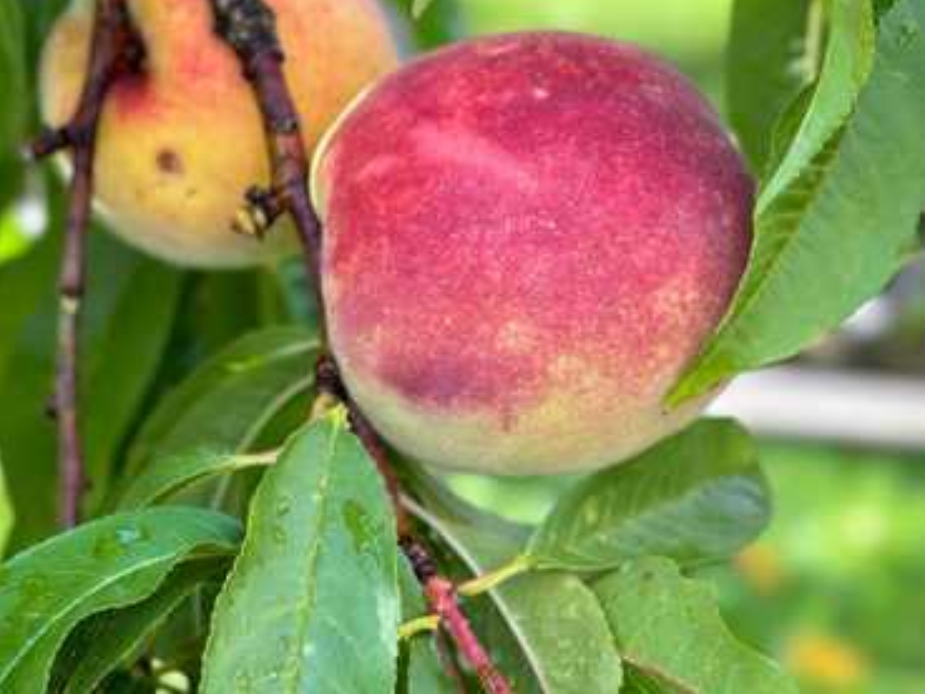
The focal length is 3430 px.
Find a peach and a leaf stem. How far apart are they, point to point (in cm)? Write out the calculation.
Peach: pixel (526, 250), depth ≈ 55.2 cm
Leaf stem: pixel (493, 577), depth ≈ 56.3 cm
Difference across the image ≈ 5.4 cm
Depth difference = 56.3 - 55.2 = 1.1 cm
Distance = sqrt(difference across the image^2 + depth difference^2) = sqrt(5.4^2 + 1.1^2) = 5.5 cm
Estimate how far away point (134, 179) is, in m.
0.643
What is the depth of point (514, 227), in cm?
55.4
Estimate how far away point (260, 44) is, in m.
0.624
